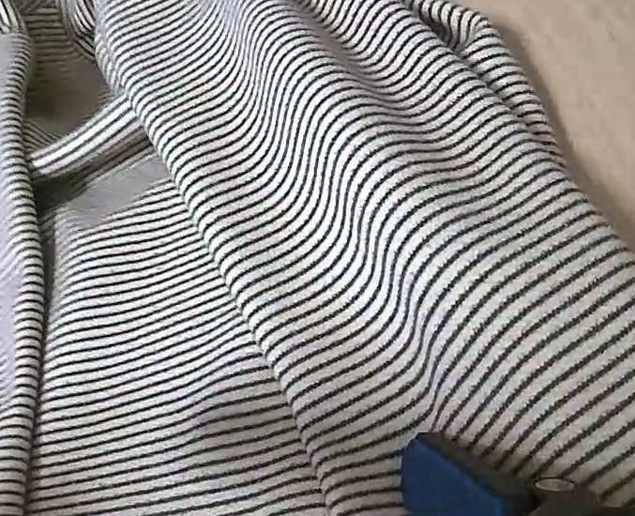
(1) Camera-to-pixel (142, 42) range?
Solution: ~10.2 in
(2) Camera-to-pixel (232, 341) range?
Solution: ~8.1 in
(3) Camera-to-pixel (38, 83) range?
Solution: ~12.5 in
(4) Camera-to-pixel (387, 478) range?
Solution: ~6.2 in
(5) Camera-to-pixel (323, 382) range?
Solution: ~7.0 in
